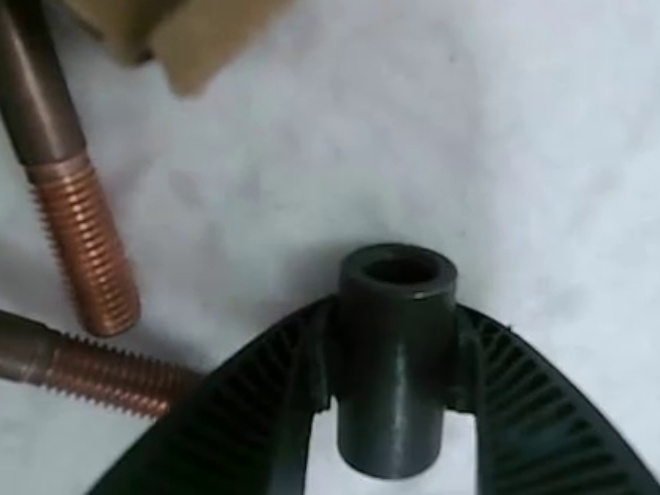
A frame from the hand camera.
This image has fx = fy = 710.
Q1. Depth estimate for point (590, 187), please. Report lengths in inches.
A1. It's about 4.4 inches away.

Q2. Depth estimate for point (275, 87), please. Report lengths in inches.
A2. It's about 4.2 inches away.

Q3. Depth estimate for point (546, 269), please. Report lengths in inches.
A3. It's about 4.6 inches away.

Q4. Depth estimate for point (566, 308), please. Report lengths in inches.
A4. It's about 4.7 inches away.

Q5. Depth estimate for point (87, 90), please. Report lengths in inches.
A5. It's about 4.3 inches away.

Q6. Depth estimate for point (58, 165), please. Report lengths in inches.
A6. It's about 4.1 inches away.

